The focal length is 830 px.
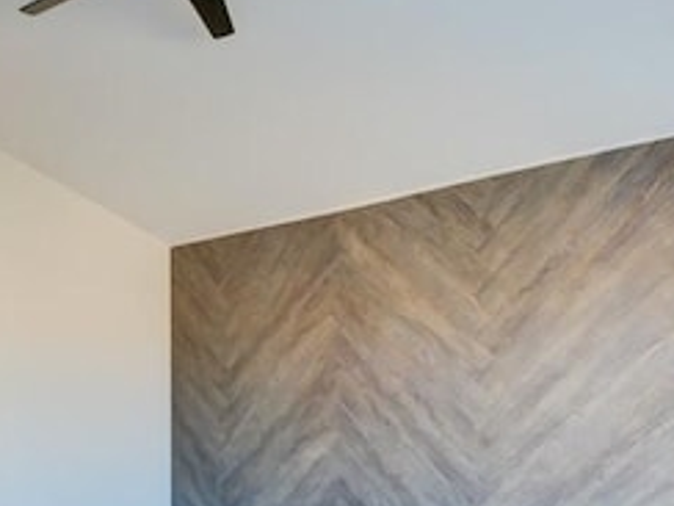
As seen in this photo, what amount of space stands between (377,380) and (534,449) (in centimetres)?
92

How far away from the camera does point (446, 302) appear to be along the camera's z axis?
4.68 m

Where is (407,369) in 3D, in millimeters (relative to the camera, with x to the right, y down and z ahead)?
(353, 645, 4738)

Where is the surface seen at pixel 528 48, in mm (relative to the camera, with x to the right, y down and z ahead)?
(690, -768, 3694)

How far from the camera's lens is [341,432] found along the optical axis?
491 cm

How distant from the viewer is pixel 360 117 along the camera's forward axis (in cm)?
422

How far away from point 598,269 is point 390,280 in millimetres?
1056

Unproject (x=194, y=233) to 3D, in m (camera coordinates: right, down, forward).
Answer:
(-0.97, -0.13, 5.66)

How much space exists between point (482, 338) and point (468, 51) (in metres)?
1.49

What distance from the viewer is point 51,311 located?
497 cm

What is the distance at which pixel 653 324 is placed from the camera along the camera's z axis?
13.6 feet

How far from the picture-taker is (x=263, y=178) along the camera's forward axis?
4.86 meters

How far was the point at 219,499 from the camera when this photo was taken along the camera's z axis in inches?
212

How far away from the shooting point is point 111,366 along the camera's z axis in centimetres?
532

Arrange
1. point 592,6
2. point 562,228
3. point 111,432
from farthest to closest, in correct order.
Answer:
1. point 111,432
2. point 562,228
3. point 592,6

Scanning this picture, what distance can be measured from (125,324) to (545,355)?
2.63 meters

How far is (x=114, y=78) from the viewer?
405cm

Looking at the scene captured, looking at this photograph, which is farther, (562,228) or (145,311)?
(145,311)

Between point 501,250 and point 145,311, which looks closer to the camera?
point 501,250

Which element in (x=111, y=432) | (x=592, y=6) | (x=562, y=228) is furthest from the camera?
(x=111, y=432)

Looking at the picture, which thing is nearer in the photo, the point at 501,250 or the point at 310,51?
the point at 310,51

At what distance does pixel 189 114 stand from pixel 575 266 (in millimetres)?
1989

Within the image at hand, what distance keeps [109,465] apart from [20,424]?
75cm
